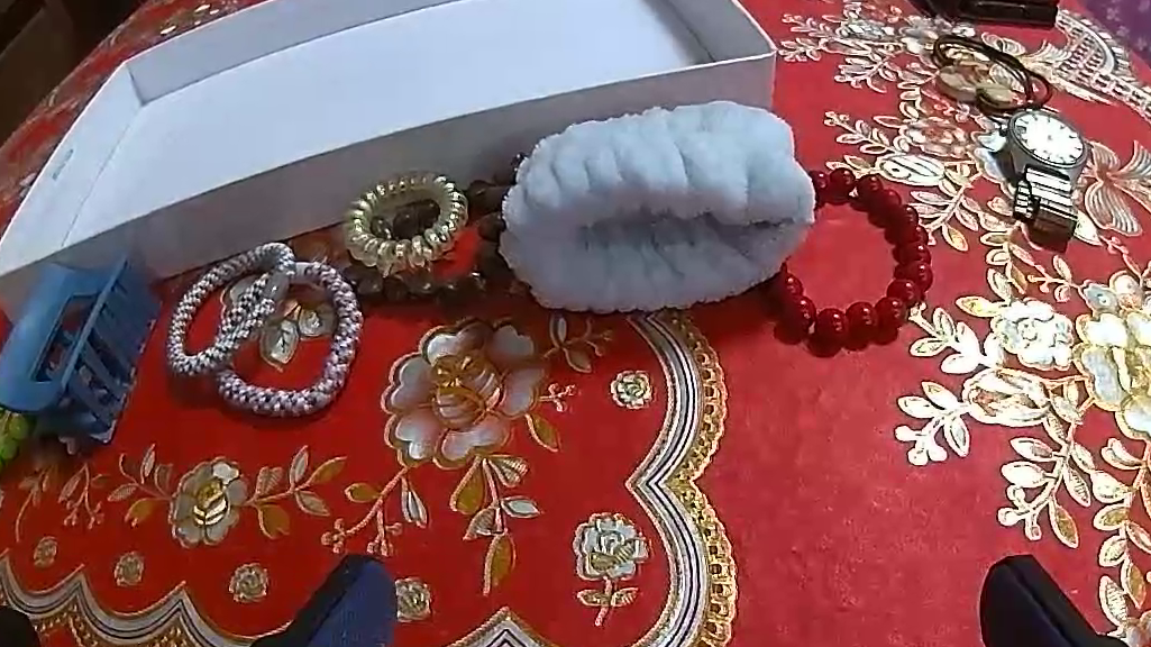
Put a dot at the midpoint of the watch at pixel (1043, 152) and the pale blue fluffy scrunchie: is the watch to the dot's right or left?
right
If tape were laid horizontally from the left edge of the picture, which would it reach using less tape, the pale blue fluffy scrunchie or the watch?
the pale blue fluffy scrunchie
